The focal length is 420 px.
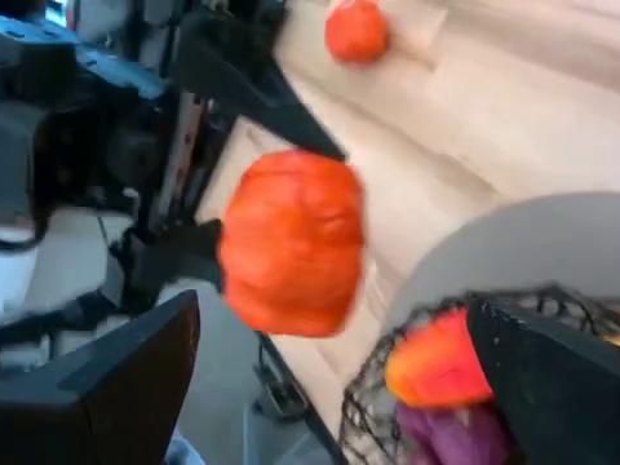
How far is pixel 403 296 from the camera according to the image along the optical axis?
45.2cm

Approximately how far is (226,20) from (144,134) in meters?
0.07

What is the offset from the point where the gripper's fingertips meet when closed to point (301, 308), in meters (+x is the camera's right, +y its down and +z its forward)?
(-0.011, 0.009, 0.052)

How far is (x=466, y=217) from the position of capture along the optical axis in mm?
412

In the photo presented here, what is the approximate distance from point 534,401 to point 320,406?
0.47 meters

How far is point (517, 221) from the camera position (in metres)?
0.38

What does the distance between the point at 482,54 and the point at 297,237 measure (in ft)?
1.20

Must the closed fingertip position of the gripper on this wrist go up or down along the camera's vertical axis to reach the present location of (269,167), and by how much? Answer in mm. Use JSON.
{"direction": "up", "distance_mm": 46}

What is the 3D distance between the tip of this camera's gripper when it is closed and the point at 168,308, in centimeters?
4.3

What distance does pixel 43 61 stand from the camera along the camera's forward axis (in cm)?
15.9

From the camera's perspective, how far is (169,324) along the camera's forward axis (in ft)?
0.28

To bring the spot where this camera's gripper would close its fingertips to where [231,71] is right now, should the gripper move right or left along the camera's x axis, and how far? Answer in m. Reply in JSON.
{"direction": "left", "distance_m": 0.040}

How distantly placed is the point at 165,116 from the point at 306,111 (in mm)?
73

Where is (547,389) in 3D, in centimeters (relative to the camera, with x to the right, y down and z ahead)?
(4.5, 3.0, 7.9)

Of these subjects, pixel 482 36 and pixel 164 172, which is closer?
pixel 164 172

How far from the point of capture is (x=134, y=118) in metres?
0.20

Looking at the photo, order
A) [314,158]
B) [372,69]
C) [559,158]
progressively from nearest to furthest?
[314,158]
[559,158]
[372,69]

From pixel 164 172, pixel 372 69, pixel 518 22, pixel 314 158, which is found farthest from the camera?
pixel 372 69

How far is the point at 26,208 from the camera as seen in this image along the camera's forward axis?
0.17 metres

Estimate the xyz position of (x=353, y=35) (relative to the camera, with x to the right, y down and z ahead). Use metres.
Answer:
(0.049, -0.226, 0.483)

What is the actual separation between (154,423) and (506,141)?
0.40 metres

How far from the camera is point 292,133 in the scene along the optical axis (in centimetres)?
17.5

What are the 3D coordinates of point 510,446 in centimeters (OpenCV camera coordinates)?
(13.1, 13.9, 27.2)

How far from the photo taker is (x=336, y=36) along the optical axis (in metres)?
0.50

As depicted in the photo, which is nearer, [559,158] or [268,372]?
[559,158]

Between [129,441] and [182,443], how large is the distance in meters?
1.49

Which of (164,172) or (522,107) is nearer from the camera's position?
(164,172)
